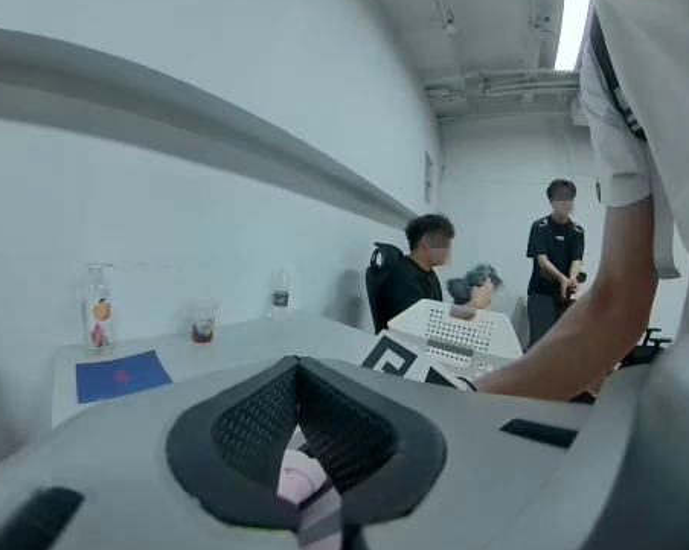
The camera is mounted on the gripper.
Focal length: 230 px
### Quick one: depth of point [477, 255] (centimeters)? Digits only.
278.2

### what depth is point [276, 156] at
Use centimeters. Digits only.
83.3

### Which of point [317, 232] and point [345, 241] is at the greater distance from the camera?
point [345, 241]

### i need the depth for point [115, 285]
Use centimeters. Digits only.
44.1

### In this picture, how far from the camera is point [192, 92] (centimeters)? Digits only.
39.8

